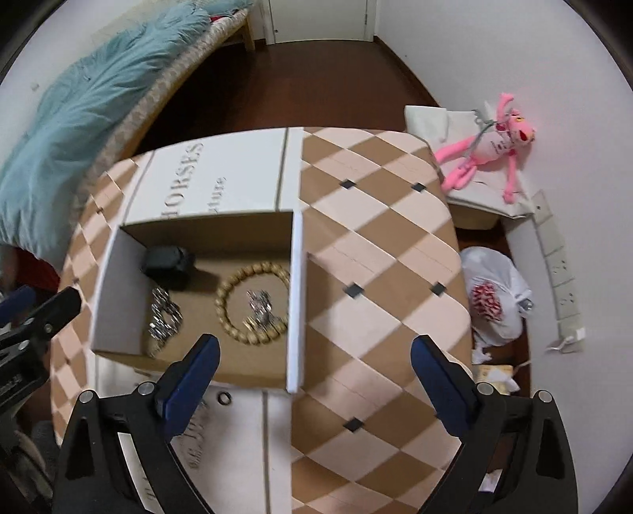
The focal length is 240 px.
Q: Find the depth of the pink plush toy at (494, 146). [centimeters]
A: 48.3 cm.
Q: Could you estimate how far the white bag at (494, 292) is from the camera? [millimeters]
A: 460 mm.
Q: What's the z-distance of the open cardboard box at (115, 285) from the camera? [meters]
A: 0.168 m.
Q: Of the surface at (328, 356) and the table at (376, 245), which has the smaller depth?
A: The surface at (328, 356).
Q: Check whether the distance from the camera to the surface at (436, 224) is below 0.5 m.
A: Yes.
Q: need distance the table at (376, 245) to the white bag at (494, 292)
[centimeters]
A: 43.7 cm.
